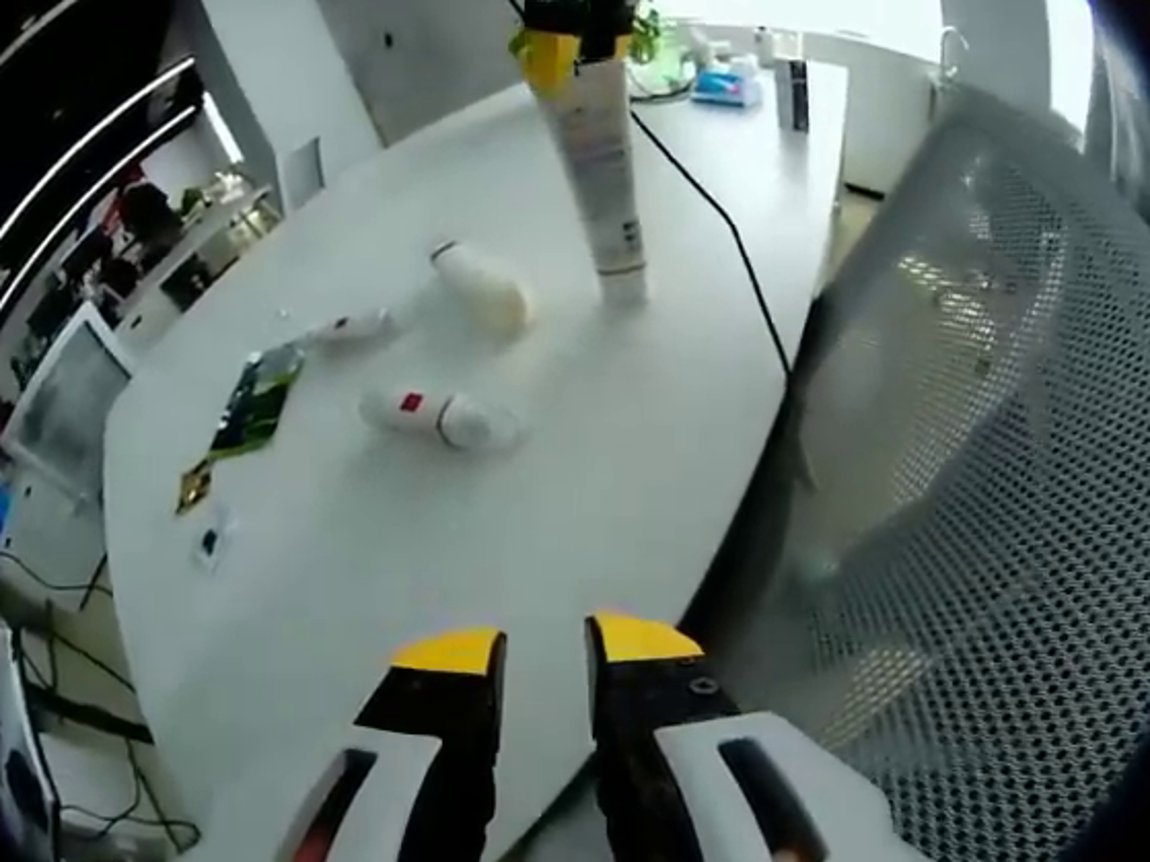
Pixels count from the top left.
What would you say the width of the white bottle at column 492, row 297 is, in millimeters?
Approximately 42 mm.
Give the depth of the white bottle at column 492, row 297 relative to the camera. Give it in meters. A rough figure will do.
Close to 0.33 m.
